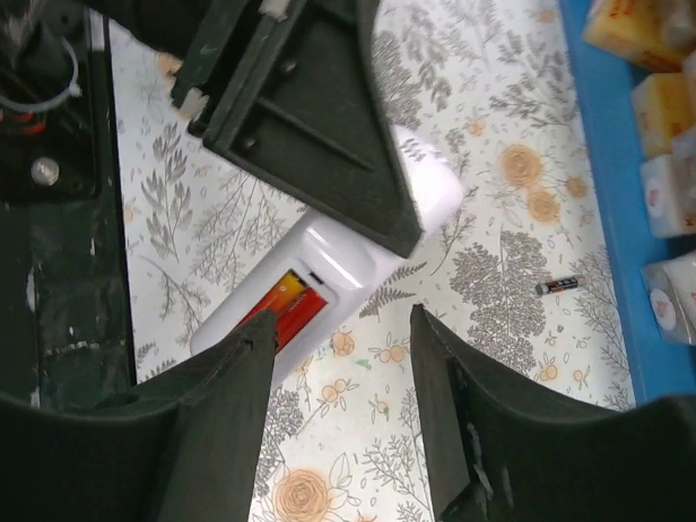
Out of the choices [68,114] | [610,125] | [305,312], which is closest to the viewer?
[305,312]

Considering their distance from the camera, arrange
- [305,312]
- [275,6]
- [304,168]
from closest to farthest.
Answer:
[275,6], [304,168], [305,312]

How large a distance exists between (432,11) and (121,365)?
1.313ft

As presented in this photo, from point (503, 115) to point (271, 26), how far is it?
1.012 feet

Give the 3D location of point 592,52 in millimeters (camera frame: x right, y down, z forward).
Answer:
(226, -193, 407)

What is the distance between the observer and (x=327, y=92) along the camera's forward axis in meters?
0.158

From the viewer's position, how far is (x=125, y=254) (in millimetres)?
339

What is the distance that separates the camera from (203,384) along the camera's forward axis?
0.275 ft

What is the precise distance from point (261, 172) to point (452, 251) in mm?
246

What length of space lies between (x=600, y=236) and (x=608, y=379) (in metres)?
0.123

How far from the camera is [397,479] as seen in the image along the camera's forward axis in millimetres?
337

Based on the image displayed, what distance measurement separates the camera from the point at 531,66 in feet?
1.345

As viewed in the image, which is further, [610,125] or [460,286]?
[610,125]

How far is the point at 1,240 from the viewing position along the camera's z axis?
0.327 m

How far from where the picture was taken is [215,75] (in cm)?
14.6

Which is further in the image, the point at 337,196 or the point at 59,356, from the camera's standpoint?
the point at 59,356

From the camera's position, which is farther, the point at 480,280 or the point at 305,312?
the point at 480,280

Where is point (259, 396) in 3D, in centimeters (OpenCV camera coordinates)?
(-2.4, 3.7, 12.1)

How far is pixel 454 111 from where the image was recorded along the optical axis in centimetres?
39.2

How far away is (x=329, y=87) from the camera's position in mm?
158

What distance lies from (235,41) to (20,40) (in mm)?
192

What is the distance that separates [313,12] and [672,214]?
1.150 feet

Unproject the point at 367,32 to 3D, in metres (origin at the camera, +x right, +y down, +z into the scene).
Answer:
(0.007, -0.078, 0.150)
